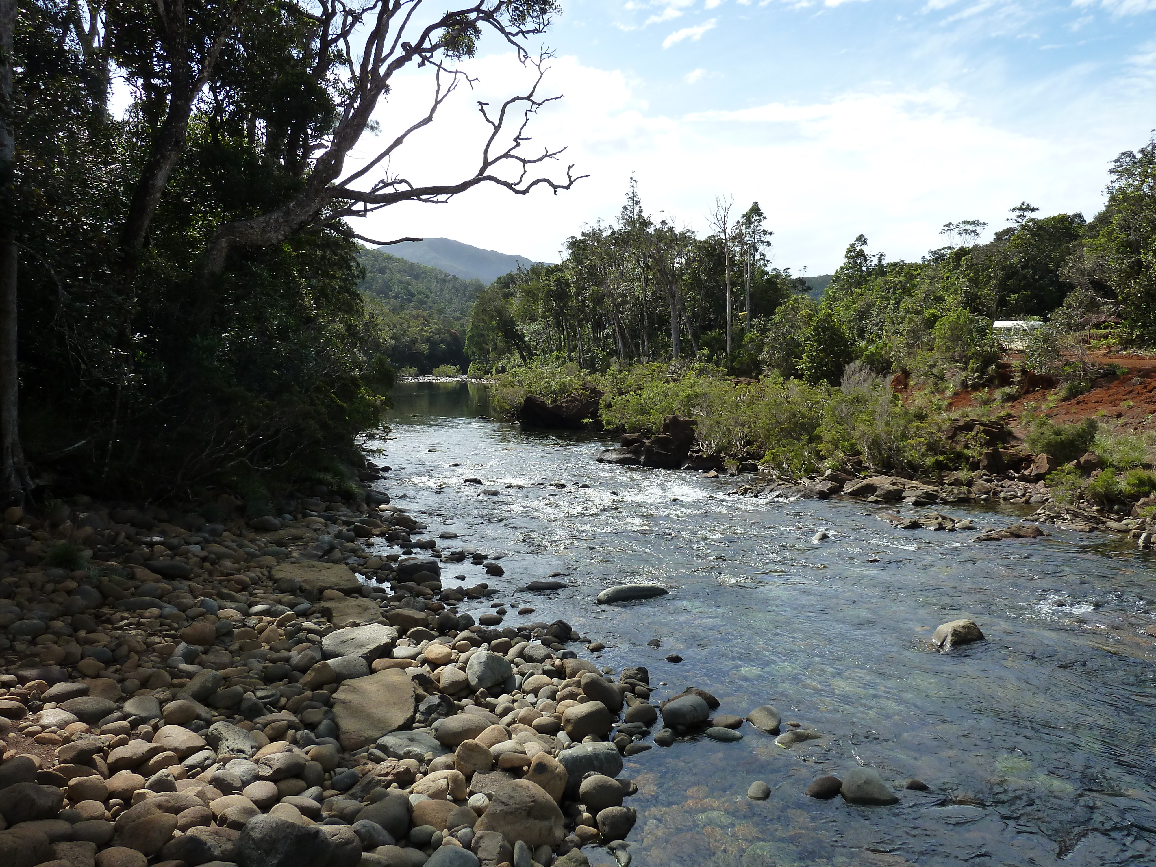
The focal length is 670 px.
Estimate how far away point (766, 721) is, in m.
5.668
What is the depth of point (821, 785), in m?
4.762
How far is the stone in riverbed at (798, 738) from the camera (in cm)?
543.0
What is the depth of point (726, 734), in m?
5.465
